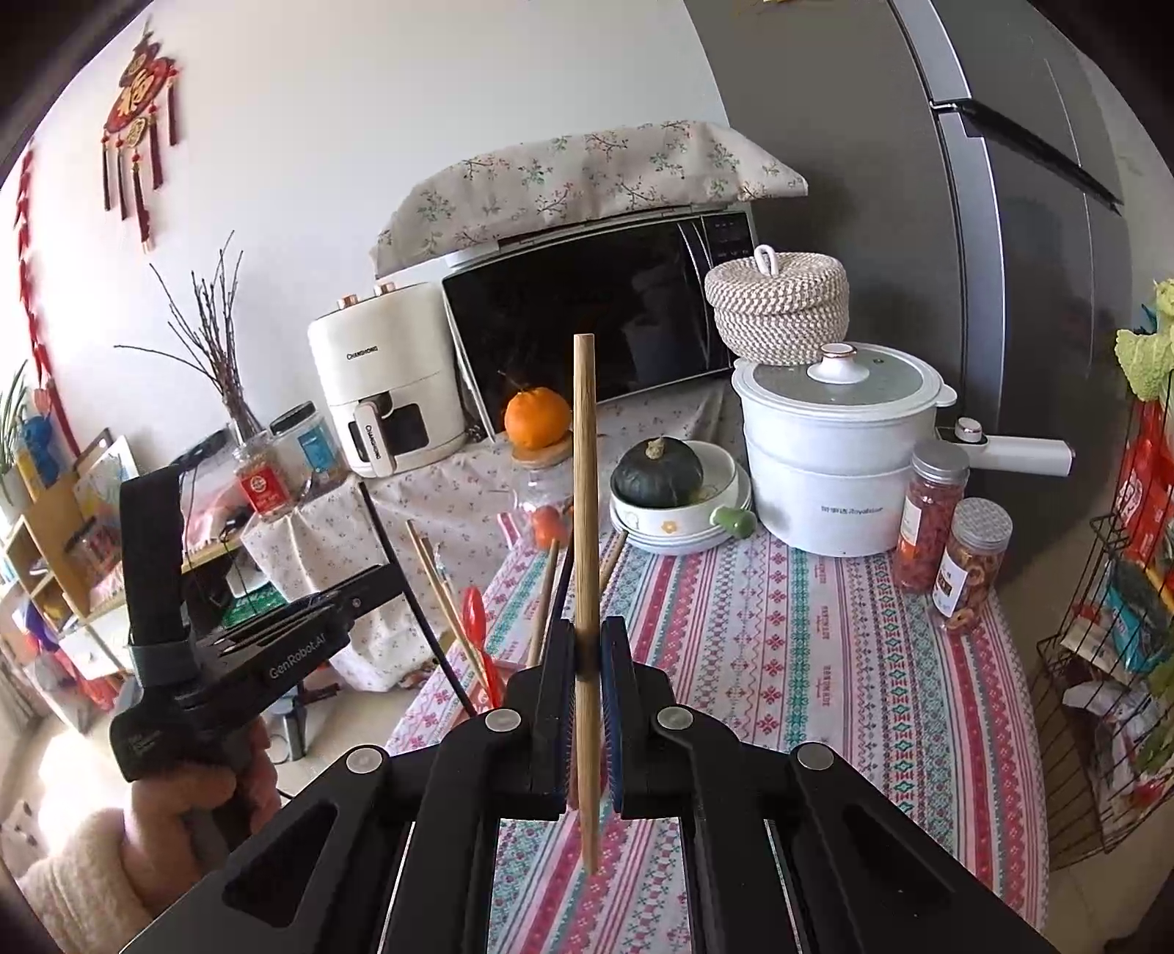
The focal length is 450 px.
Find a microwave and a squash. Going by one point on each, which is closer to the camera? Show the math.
Microwave: at (625, 279), depth ≈ 55.3 cm
Squash: at (658, 475), depth ≈ 48.2 cm
Comparison: 48.2 < 55.3
Closer: squash
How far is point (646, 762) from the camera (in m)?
0.07
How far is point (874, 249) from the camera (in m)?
0.49
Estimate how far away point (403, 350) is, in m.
0.60
